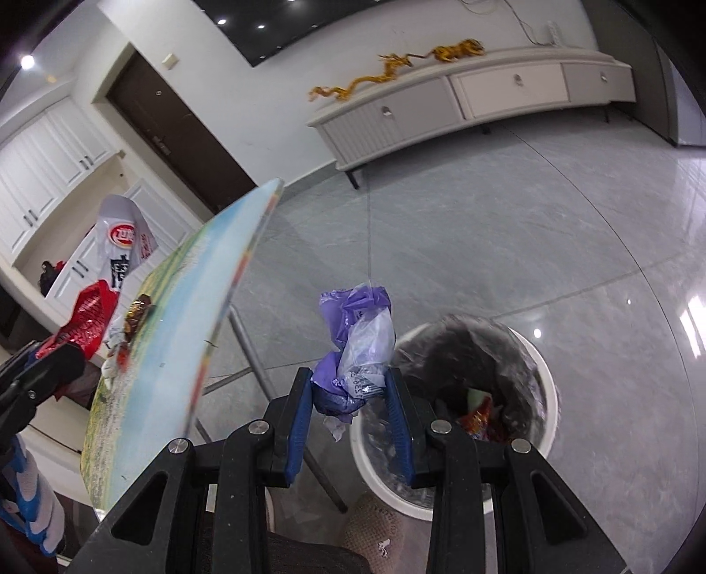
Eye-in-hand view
Seen from the camera, the spot at (472, 119) lies further off than the purple wrapper at (357, 348) by about 777 millimeters.
Measured from the camera, the farther of the spot at (337, 174) and the spot at (326, 225) is the spot at (337, 174).
The image puts the spot at (176, 126) at a depth of 1631 millimeters.
The distance from the camera to the spot at (149, 268) minus the distance to the spot at (429, 179) comes out to 820 millimeters.
The camera is separated from the spot at (340, 415) by 111 millimeters.
The actual distance between the spot at (472, 119) and the purple wrapper at (357, 348) is close to 1273 millimeters.
